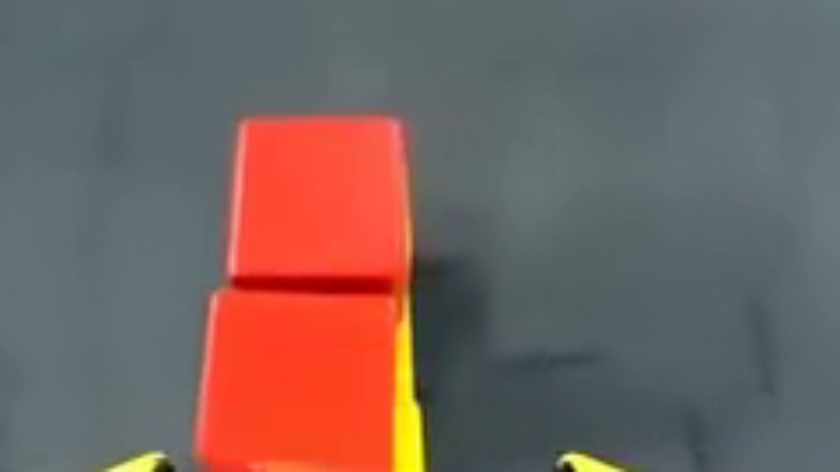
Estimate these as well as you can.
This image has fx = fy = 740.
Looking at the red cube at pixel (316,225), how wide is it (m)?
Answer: 0.029 m.
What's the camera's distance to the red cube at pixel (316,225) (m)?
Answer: 0.122 m.
